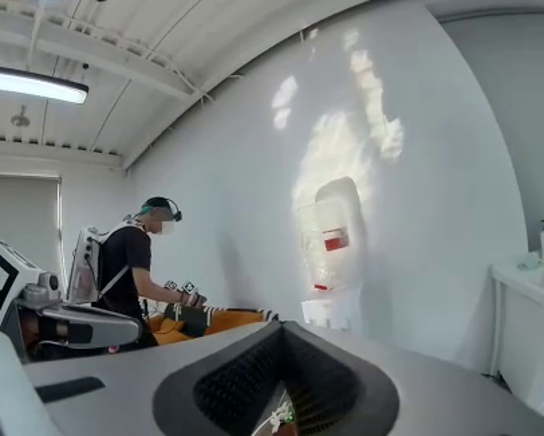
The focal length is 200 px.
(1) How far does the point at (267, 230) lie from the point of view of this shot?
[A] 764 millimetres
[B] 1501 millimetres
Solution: [B]
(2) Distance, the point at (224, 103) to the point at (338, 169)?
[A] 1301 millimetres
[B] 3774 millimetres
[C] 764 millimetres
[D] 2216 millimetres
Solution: [A]
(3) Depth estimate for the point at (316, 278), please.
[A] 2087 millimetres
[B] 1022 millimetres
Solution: [B]
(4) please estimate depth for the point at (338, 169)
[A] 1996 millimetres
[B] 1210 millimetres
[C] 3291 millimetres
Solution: [B]
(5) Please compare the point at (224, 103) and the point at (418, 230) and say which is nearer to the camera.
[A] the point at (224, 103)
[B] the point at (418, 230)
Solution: [B]
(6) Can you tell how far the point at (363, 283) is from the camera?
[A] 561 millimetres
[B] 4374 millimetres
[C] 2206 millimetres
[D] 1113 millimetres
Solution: [D]
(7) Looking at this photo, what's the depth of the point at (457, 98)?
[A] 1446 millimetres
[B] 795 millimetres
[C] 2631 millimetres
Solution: [B]
